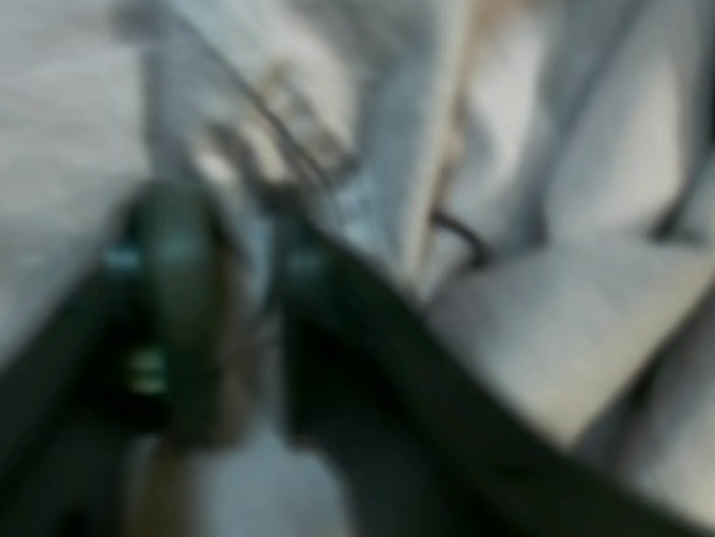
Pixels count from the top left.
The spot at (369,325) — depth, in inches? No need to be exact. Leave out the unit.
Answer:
3
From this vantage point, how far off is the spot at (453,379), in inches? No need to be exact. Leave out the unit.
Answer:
3
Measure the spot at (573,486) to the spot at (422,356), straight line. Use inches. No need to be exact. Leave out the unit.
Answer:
1
